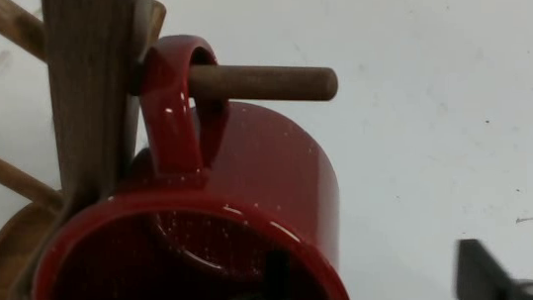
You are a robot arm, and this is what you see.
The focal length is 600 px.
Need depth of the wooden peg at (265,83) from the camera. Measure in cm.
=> It's about 16.9 centimetres away.
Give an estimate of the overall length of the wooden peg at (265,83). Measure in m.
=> close to 0.043 metres
